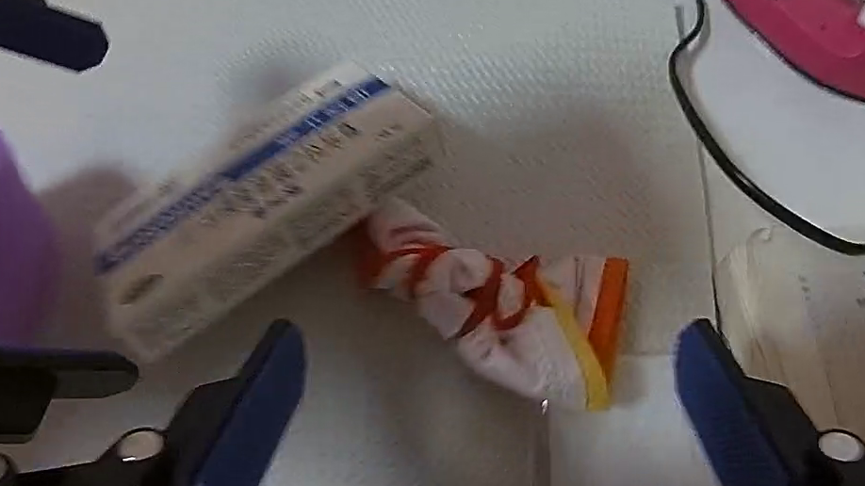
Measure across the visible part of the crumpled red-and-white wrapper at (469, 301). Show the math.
True size ≈ 7.5 cm
Endpoints: (366, 274), (622, 341)
Size in the image = √((622 − 366)² + (341 − 274)²) = 265 px
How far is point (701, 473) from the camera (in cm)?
14.7
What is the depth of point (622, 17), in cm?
23.9
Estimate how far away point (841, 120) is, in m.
0.217
